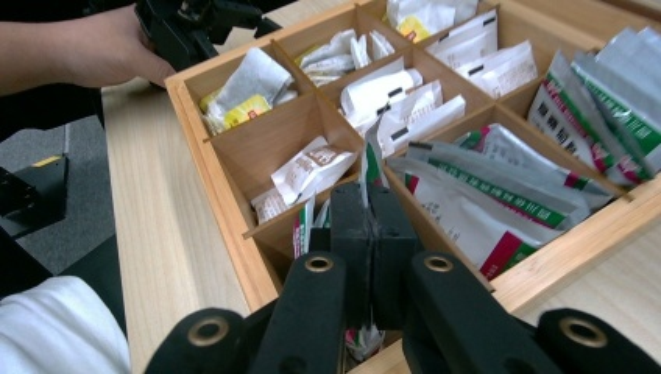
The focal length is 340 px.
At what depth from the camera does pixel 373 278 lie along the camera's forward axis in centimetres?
8.1

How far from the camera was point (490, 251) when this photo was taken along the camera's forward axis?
0.143 meters

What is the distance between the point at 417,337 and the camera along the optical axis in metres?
0.073

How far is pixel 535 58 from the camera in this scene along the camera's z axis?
0.213 m

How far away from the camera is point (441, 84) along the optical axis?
0.662ft

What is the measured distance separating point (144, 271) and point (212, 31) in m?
0.229

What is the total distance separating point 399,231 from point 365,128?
123mm

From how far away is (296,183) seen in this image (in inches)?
7.46

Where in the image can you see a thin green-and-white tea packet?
(368, 159)

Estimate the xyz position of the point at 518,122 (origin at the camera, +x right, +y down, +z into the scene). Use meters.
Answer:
(0.092, -0.032, 0.163)

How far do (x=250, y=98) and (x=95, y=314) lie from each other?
0.690 ft

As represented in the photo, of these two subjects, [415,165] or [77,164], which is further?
[77,164]

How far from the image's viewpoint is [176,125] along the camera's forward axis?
12.52 inches

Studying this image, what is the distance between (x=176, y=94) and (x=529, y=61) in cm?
22.8

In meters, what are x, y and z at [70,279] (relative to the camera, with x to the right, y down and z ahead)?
(-0.221, 0.079, 0.287)

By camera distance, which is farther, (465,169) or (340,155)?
(340,155)

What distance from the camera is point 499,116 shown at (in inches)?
6.72

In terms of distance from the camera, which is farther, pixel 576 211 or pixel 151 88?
pixel 151 88
